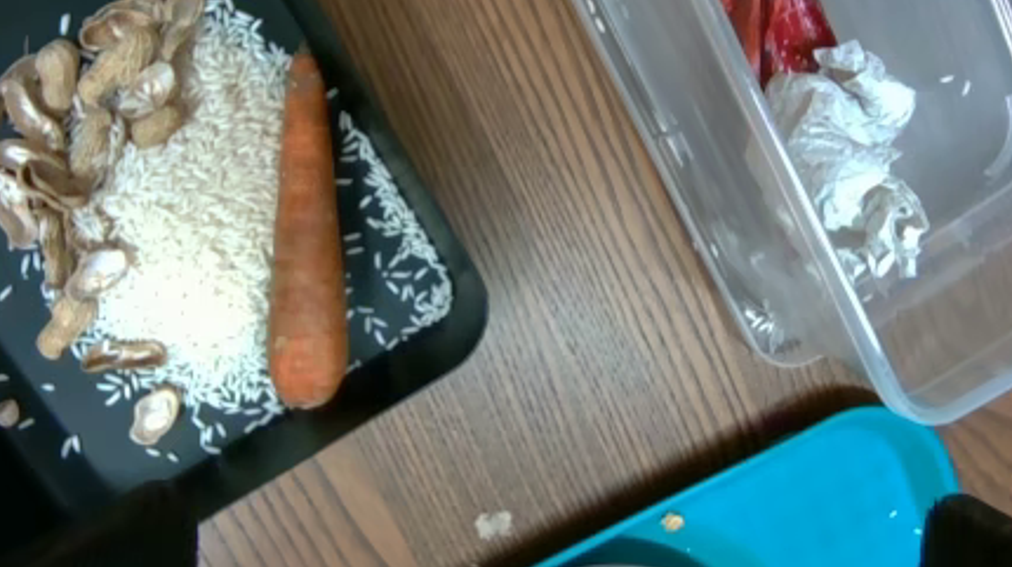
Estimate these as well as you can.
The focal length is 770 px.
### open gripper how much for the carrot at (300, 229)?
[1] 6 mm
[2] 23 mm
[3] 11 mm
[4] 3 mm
2

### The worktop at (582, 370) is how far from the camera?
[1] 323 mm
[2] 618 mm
1

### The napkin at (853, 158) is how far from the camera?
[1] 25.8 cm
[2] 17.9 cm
1

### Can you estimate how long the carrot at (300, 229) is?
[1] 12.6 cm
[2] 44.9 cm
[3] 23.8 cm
1

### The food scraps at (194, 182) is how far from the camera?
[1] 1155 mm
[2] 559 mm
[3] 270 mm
3

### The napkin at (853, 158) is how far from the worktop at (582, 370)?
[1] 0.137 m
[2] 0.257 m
1

